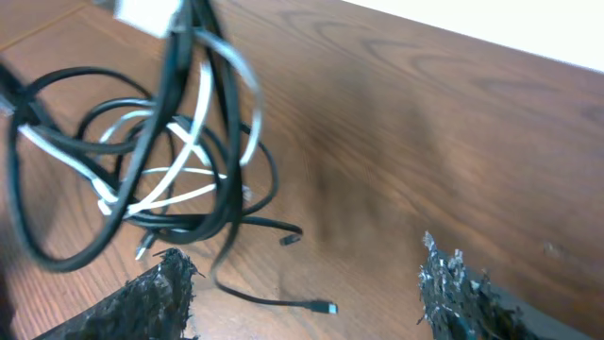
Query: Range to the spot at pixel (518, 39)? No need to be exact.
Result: ~19 inches.
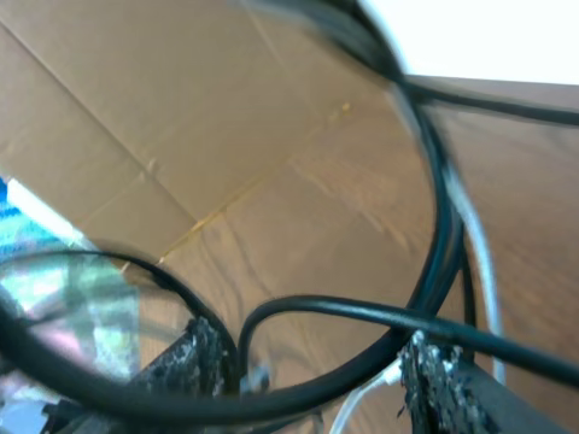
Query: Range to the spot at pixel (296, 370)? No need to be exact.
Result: ~19 inches.
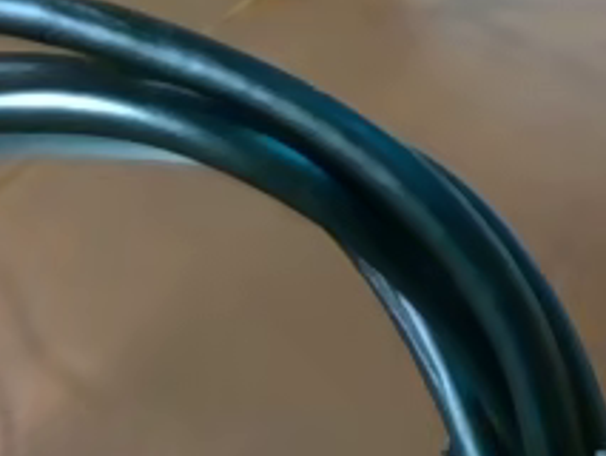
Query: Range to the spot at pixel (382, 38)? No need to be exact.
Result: ~34 inches.
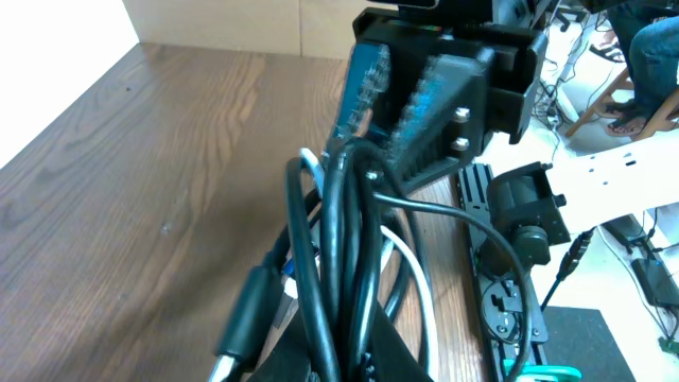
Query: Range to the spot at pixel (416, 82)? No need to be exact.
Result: ~7 inches.
